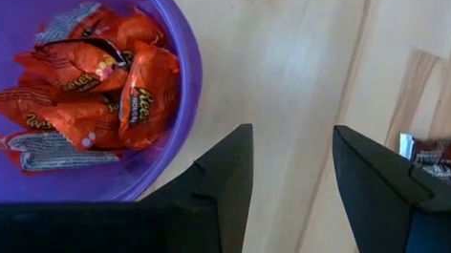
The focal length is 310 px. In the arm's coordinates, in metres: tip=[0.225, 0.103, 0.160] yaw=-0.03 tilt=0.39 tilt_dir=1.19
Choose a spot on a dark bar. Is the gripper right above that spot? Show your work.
Dark bar: pixel (433, 156)
Spot straight below the gripper: (252, 108)
Gap right in the picture: about 0.174 m
Gap up in the picture: about -0.048 m
Picture right, in the arm's axes = (cos(yaw), sin(yaw)) = (cos(-0.03), sin(-0.03)) = (1.000, -0.030)
Picture up, in the arm's axes = (-sin(yaw), cos(yaw)) = (0.030, 1.000)
Move = gap right * picture right + gap up * picture up = 0.174 * (1.000, -0.030) + (-0.048) * (0.030, 1.000) = (0.173, -0.053) m
Target = tip + move = (0.225, 0.103) + (0.173, -0.053) = (0.398, 0.050) m
Distance to move = sqrt(0.173^2 + (-0.053)^2) = 0.181 m
Lined up (within 0.02 m)? 0.181 >= 0.02, so no
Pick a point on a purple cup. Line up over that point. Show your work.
Purple cup: pixel (182, 53)
Spot straight below the gripper: (252, 108)
Gap right in the picture: about -0.045 m
Gap up in the picture: about 0.036 m
Picture right, in the arm's axes = (cos(yaw), sin(yaw)) = (cos(-0.03), sin(-0.03)) = (1.000, -0.030)
Picture up, in the arm's axes = (-sin(yaw), cos(yaw)) = (0.030, 1.000)
Move = gap right * picture right + gap up * picture up = -0.045 * (1.000, -0.030) + 0.036 * (0.030, 1.000) = (-0.044, 0.037) m
Target = tip + move = (0.225, 0.103) + (-0.044, 0.037) = (0.181, 0.140) m
Distance to move = sqrt((-0.044)^2 + 0.037^2) = 0.057 m
Already lined up (within 0.02 m)? 0.057 >= 0.02, so no
